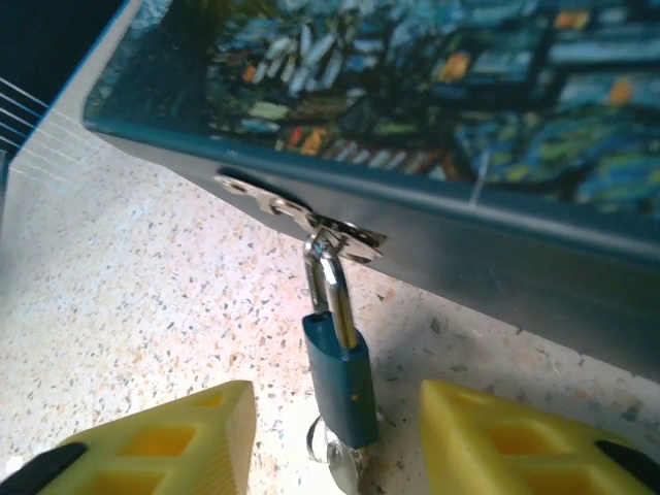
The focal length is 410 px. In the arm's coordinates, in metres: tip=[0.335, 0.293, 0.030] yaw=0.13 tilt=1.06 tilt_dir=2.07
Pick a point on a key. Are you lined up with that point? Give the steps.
Key: at (335, 458)
Going straight down, the gripper lands at: (337, 401)
Error right in the image ≈ -0.015 m
Error up in the image ≈ -0.011 m
Image right, in the arm's axes = (cos(yaw), sin(yaw)) = (cos(0.13), sin(0.13)) = (0.992, 0.130)
Image up, in the arm's axes = (-sin(yaw), cos(yaw)) = (-0.130, 0.992)
Move = error right · image right + error up · image up = -0.015 · (0.992, 0.130) + (-0.011) · (-0.130, 0.992) = (-0.013, -0.013) m
New position = tip + move = (0.335, 0.293) + (-0.013, -0.013) = (0.322, 0.280) m
Length of the move = √((-0.013)² + (-0.013)²) = 0.018 m
Lined up (within 0.02 m)? 0.018 < 0.02, so yes
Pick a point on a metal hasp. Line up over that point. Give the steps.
Metal hasp: at (309, 221)
Going straight down, the gripper lands at: (337, 401)
Error right in the image ≈ 0.009 m (as if seen from straight overhead; perspective puts the point's pixel left of the landing spot)
Error up in the image ≈ 0.033 m
Image right, in the arm's axes = (cos(yaw), sin(yaw)) = (cos(0.13), sin(0.13)) = (0.992, 0.130)
Image up, in the arm's axes = (-sin(yaw), cos(yaw)) = (-0.130, 0.992)
Move = error right · image right + error up · image up = 0.009 · (0.992, 0.130) + 0.033 · (-0.130, 0.992) = (0.005, 0.034) m
New position = tip + move = (0.335, 0.293) + (0.005, 0.034) = (0.340, 0.327) m
Length of the move = √(0.005² + 0.034²) = 0.034 m
Lined up already (within 0.02 m)? 0.034 ≥ 0.02, so no
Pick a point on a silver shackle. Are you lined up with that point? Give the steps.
Silver shackle: at (330, 284)
Going straight down, the gripper lands at: (337, 401)
Error right in the image ≈ 0.011 m
Error up in the image ≈ 0.020 m
Image right, in the arm's axes = (cos(yaw), sin(yaw)) = (cos(0.13), sin(0.13)) = (0.992, 0.130)
Image up, in the arm's axes = (-sin(yaw), cos(yaw)) = (-0.130, 0.992)
Move = error right · image right + error up · image up = 0.011 · (0.992, 0.130) + 0.020 · (-0.130, 0.992) = (0.008, 0.021) m
New position = tip + move = (0.335, 0.293) + (0.008, 0.021) = (0.343, 0.314) m
Length of the move = √(0.008² + 0.021²) = 0.022 m
Lined up (within 0.02 m)? 0.022 ≥ 0.02, so no
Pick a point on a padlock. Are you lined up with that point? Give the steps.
Padlock: at (339, 376)
Going straight down, the gripper lands at: (337, 401)
Error right in the image ≈ 0.005 m
Error up in the image ≈ 0.003 m
Image right, in the arm's axes = (cos(yaw), sin(yaw)) = (cos(0.13), sin(0.13)) = (0.992, 0.130)
Image up, in the arm's axes = (-sin(yaw), cos(yaw)) = (-0.130, 0.992)
Move = error right · image right + error up · image up = 0.005 · (0.992, 0.130) + 0.003 · (-0.130, 0.992) = (0.005, 0.004) m
New position = tip + move = (0.335, 0.293) + (0.005, 0.004) = (0.340, 0.297) m
Length of the move = √(0.005² + 0.004²) = 0.006 m
Lined up (within 0.02 m)? 0.006 < 0.02, so yes
